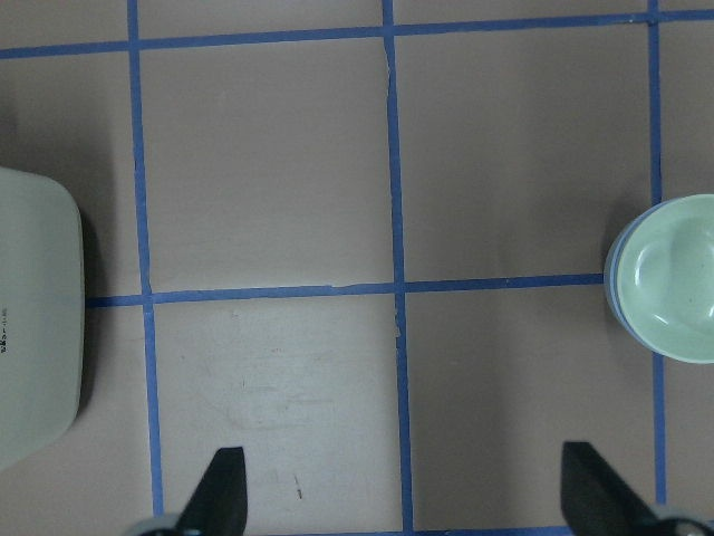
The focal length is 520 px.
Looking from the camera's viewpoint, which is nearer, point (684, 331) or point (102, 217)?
point (684, 331)

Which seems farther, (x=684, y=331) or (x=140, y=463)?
(x=140, y=463)

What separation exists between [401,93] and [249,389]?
0.313 metres

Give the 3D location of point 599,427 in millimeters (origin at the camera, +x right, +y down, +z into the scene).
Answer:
(226, 148, 487)

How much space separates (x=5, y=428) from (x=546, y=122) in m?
0.514

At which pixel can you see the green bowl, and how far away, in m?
(671, 280), 0.469 m

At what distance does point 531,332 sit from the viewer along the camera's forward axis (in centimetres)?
48.6

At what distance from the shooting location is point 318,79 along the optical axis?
0.482m

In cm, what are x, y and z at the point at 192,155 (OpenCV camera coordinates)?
(-15.8, -10.8, 48.7)

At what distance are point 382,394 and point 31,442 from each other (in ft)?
0.978

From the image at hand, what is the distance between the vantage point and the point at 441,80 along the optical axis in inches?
18.88

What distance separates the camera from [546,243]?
0.483m

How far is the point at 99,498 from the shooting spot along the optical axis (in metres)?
0.500

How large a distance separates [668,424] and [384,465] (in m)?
0.271

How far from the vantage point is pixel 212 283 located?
0.491m

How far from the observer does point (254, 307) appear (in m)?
0.490

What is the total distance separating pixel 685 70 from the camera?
1.556 ft
